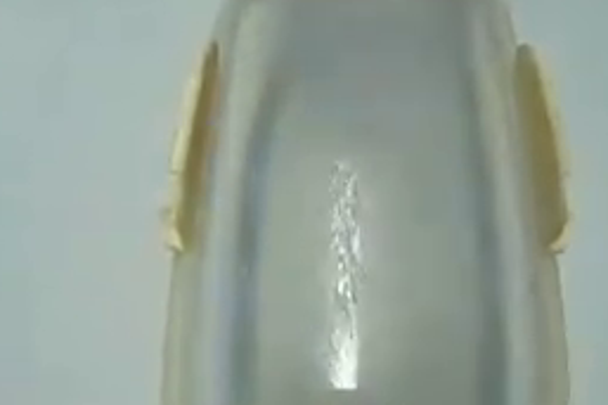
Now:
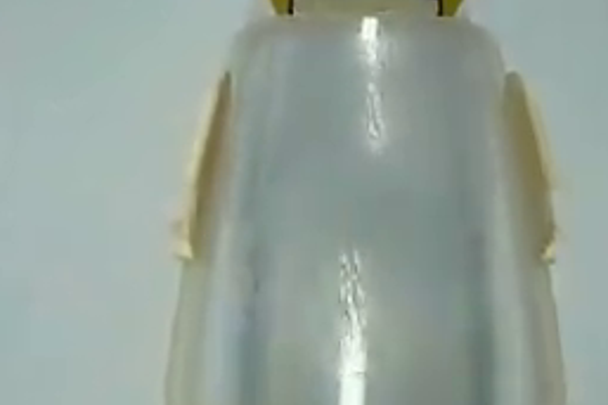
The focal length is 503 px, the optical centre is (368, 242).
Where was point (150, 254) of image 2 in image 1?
[195, 17]
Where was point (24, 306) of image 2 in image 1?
[75, 68]
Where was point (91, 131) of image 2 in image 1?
out of view
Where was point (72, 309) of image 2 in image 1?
[120, 61]
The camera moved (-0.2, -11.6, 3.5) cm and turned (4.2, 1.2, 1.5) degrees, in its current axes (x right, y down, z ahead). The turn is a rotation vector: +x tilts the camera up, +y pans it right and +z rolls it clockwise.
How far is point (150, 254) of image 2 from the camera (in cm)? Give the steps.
Match in image 1: (195, 17)
Lens distortion: too large to triangulate
Depth ~ 23.4 cm
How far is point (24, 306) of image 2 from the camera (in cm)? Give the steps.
Match in image 1: (75, 68)
Lens distortion: too large to triangulate
Depth ~ 22.1 cm
